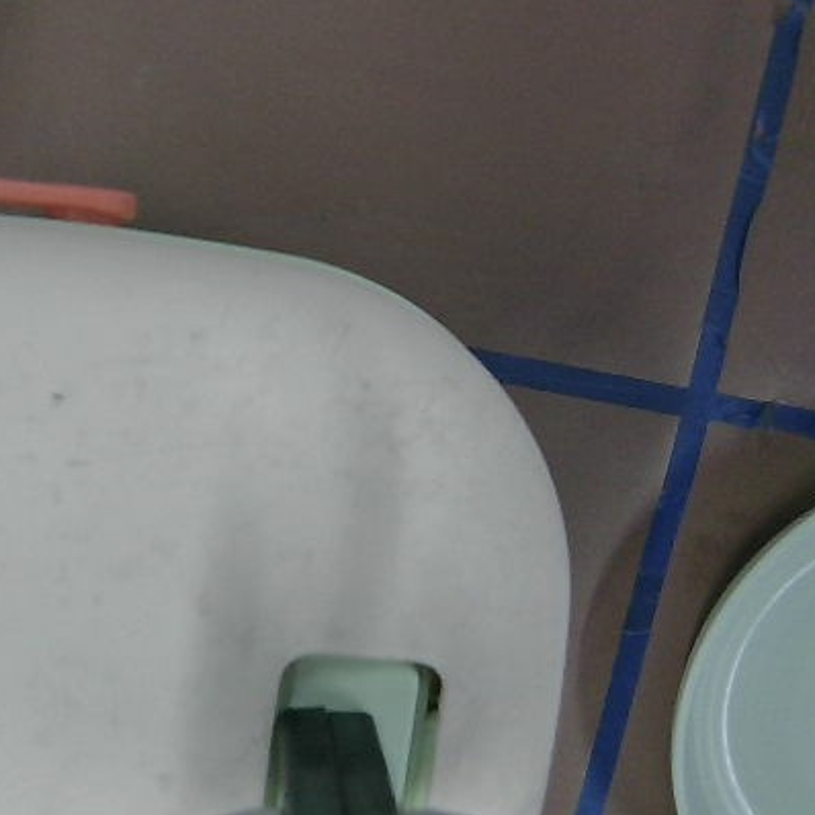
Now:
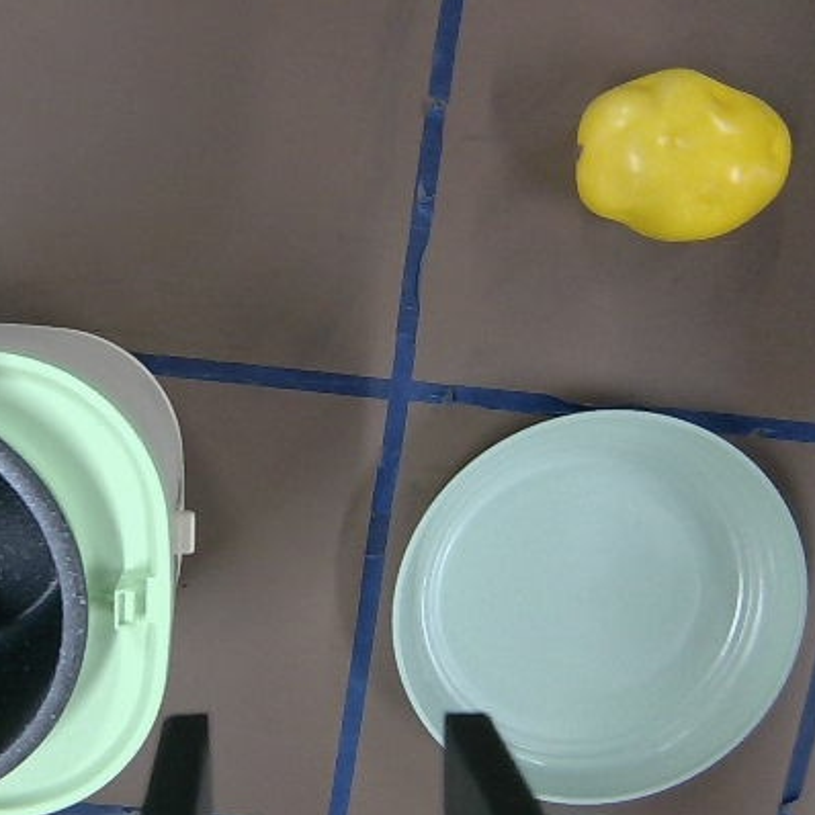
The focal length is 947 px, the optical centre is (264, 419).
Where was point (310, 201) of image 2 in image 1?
[605, 130]
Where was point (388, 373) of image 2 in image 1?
[684, 380]
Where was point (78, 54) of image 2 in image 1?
out of view
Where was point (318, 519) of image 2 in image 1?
hidden
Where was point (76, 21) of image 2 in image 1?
out of view
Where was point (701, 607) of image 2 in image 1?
out of view
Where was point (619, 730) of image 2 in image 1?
out of view
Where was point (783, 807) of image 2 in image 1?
out of view
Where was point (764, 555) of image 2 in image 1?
out of view
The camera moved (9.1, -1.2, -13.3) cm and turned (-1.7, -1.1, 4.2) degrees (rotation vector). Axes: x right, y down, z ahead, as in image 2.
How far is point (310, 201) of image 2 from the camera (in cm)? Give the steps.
In image 1: (605, 130)
Lens distortion: small
Corrected for the turn = (605, 130) rotated by (1.7, 1.1, -4.2) degrees = (606, 71)
Parallax in x = 606 - 310 = 296 px
Pixels from centre = 606 - 264 = 342 px
Depth = (focal length * move right - pixels from centre * move ahead) / parallax = (947 * 9.1 - 342 * (-13.3)) / 296 = (8617.7 - (-4548.6)) / 296 = 13166.3 / 296 = 44.5 cm
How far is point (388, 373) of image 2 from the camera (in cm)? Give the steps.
In image 1: (684, 380)
Lens distortion: small
Corrected for the turn = (684, 380) rotated by (1.7, 1.1, -4.2) degrees = (702, 320)
Parallax in x = 702 - 388 = 314 px
Pixels from centre = 702 - 264 = 438 px
Depth = (focal length * move right - pixels from centre * move ahead) / parallax = (947 * 9.1 - 438 * (-13.3)) / 314 = (8617.7 - (-5825.4)) / 314 = 14443.1 / 314 = 46.0 cm
